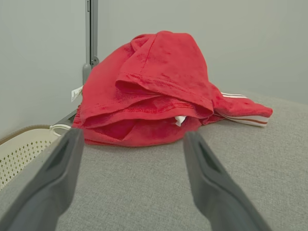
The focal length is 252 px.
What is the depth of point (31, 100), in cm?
75.7
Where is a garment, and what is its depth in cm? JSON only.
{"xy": [151, 92], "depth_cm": 30.8}
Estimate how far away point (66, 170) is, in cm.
8.2
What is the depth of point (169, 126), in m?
0.337
